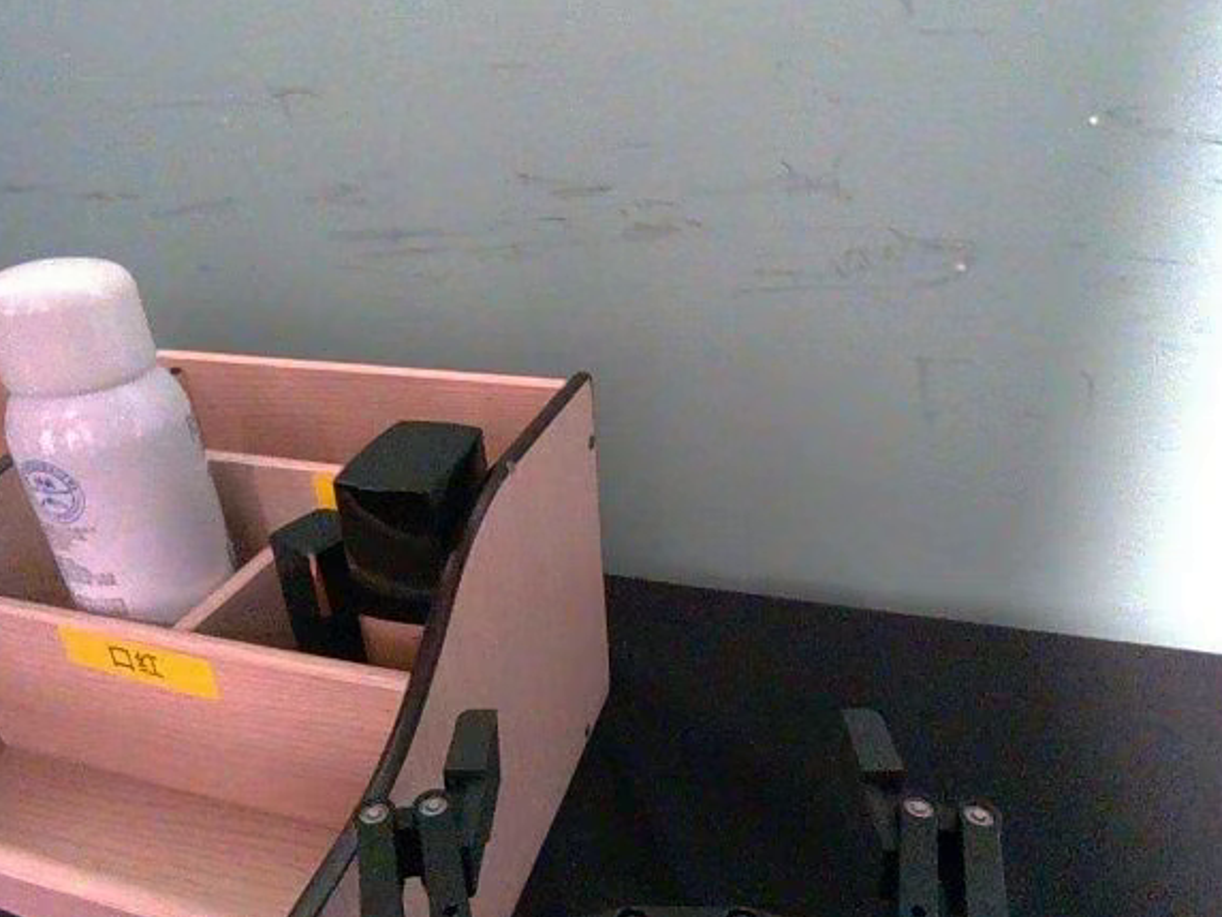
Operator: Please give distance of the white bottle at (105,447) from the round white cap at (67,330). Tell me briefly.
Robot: Somewhere around 30 mm.
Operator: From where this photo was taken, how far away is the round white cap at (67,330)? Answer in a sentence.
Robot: Its depth is about 202 mm.
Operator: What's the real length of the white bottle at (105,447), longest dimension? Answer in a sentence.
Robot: It's about 100 mm long.
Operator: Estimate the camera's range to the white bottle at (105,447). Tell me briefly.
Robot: Somewhere near 213 mm.
